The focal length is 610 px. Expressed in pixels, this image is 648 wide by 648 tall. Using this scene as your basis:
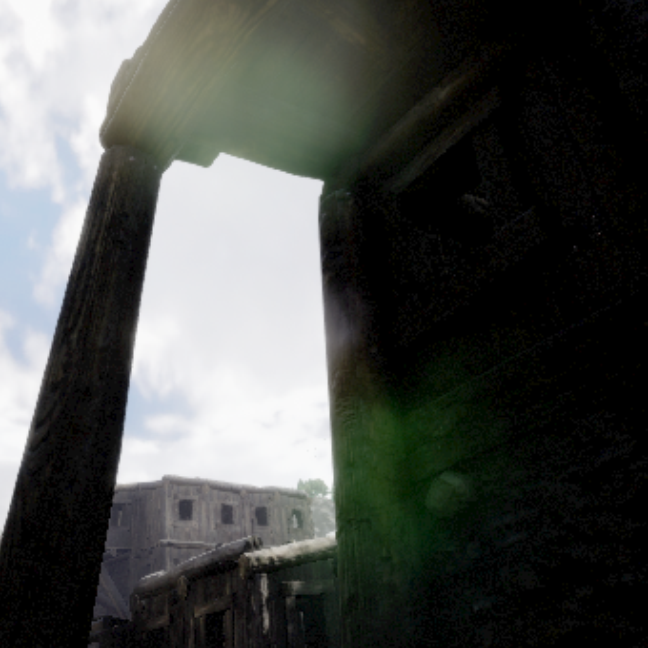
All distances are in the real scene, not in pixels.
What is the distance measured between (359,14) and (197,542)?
27749mm

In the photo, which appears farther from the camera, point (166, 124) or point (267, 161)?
point (267, 161)

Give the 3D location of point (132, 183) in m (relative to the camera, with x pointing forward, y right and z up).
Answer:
(3.64, -1.20, 0.89)

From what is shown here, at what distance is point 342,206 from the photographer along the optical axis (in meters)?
5.02

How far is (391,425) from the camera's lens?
4.14 metres

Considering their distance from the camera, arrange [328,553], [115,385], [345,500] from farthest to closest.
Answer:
[328,553]
[345,500]
[115,385]

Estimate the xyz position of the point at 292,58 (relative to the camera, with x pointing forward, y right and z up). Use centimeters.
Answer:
(436, -24, 200)

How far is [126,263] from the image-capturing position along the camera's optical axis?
340 centimetres

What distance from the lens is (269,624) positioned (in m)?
11.4

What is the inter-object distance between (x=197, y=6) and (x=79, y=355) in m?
1.97

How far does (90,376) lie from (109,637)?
1314 centimetres

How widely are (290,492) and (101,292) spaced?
104ft

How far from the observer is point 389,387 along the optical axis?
14.0 ft

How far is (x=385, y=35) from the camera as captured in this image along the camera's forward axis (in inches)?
166

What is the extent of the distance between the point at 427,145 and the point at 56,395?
3.19 metres

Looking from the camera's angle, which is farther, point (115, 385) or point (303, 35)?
point (303, 35)

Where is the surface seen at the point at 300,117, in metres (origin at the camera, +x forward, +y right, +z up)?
(4.79, -0.20, 1.70)

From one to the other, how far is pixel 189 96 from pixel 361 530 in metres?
2.80

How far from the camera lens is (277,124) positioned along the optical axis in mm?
4676

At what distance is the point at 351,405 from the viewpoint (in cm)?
424

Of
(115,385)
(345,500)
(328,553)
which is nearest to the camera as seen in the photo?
(115,385)

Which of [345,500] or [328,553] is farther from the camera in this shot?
[328,553]

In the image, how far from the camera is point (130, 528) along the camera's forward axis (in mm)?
28911
